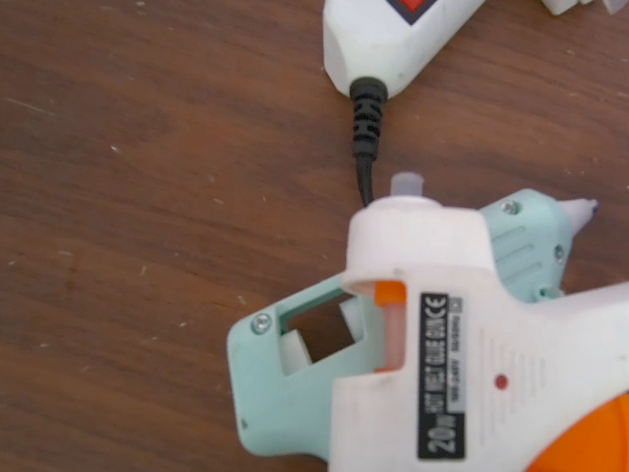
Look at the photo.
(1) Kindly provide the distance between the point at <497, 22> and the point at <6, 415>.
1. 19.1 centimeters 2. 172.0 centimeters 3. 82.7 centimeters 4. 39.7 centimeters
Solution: 1
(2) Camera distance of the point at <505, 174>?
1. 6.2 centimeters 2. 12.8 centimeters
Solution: 2
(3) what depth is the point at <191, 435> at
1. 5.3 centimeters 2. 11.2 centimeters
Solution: 2
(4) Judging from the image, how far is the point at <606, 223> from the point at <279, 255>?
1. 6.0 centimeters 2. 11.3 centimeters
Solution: 2
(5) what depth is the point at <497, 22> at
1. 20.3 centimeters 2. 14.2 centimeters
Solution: 2
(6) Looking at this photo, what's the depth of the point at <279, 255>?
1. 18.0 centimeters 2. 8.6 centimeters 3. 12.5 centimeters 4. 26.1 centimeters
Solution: 3
